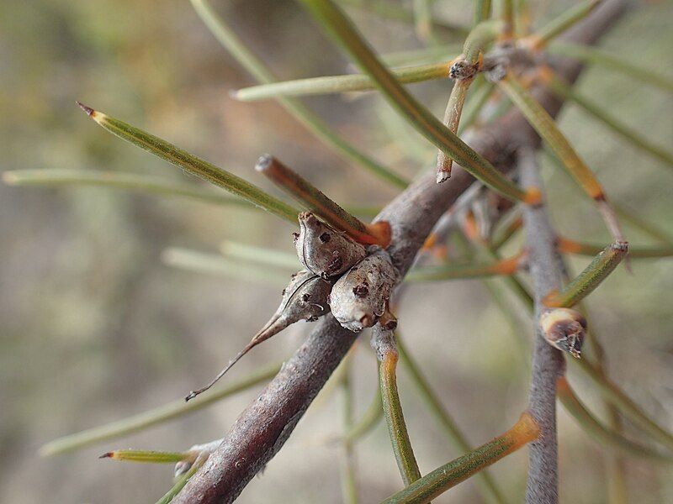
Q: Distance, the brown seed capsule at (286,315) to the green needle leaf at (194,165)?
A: 1.3 centimeters
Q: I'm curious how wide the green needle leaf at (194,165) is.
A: 0.1 centimeters
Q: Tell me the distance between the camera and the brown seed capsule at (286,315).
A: 5.1 centimeters
